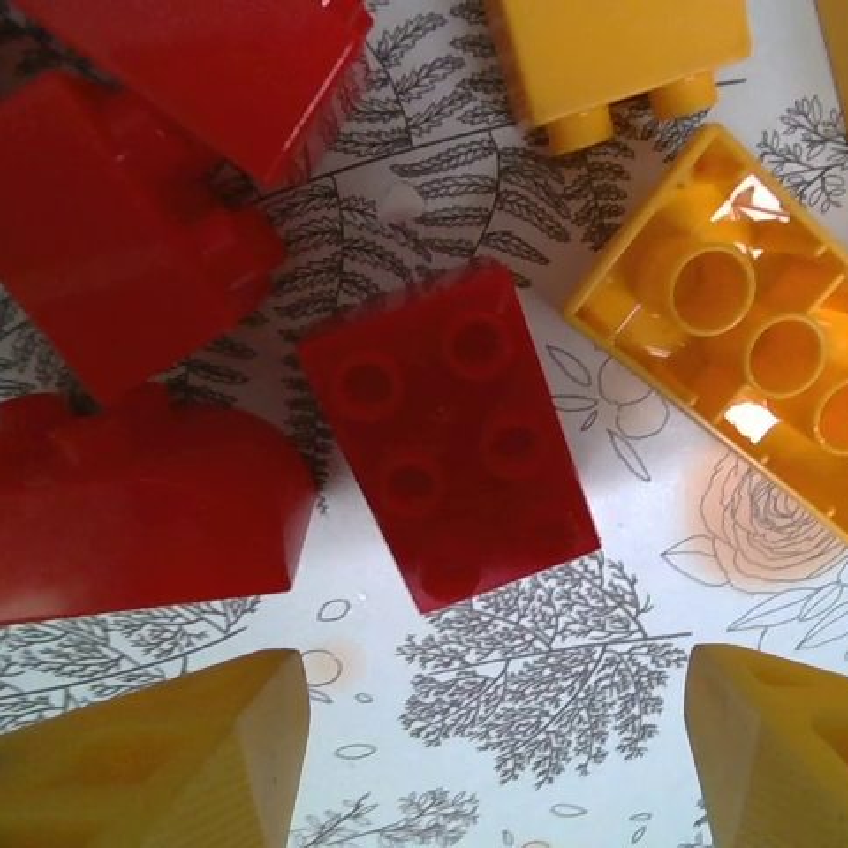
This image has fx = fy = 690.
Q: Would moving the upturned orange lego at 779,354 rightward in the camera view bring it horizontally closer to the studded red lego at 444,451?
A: No.
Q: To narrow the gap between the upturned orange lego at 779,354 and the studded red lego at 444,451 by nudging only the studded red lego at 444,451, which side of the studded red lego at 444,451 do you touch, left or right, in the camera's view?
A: Left.
